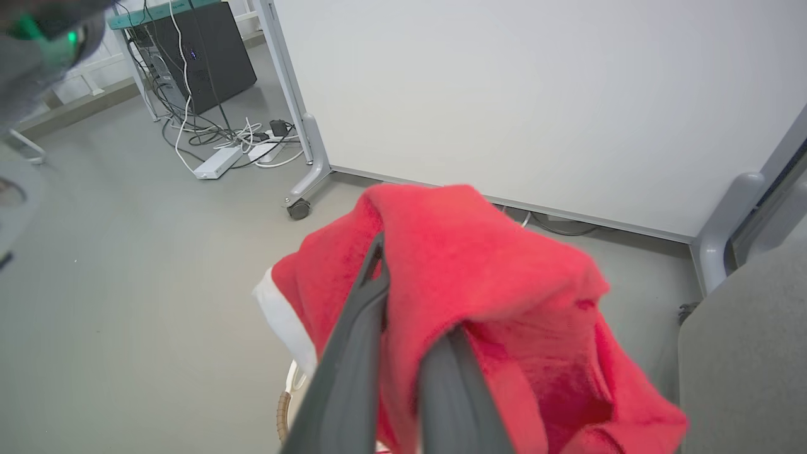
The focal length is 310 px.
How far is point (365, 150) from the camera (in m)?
0.868
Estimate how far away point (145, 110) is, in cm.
179.2
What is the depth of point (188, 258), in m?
0.834
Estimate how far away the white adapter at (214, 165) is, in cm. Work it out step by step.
True size ≈ 19.4 cm
Edges: (199, 178), (239, 147)
Apparent size = √((239 − 199)² + (178 − 147)²) = 51 px
Depth = focal length × true size / apparent size = 310 × 19.4 / 51 = 117.9 cm
